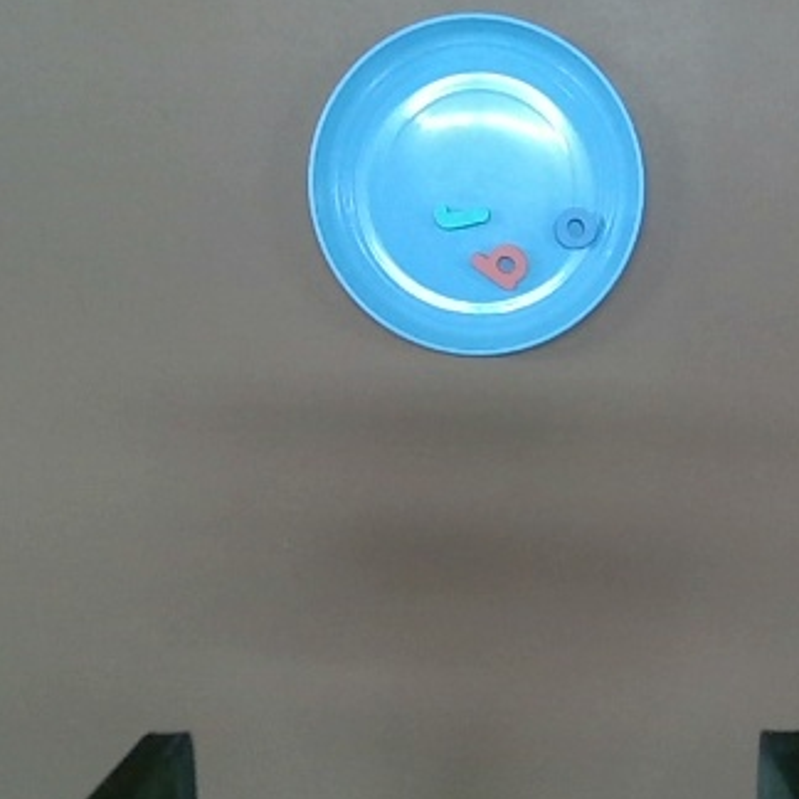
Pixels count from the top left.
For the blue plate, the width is 0.20m.
